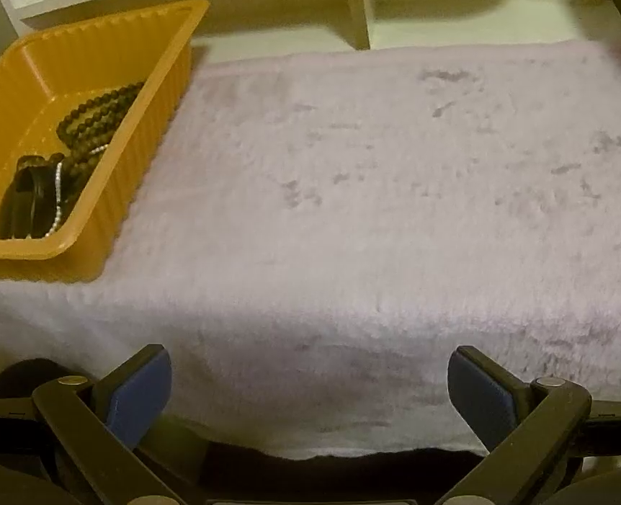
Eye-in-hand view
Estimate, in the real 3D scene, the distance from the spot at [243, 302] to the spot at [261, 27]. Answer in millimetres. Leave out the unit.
307

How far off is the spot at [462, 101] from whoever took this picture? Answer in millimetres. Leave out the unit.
345

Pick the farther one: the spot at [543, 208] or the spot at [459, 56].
spot at [459, 56]

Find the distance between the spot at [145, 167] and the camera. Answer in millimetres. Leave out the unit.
356

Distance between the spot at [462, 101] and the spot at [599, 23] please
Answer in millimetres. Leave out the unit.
190

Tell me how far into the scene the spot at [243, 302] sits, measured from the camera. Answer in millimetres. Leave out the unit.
282

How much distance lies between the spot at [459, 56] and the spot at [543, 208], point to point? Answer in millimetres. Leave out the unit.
161

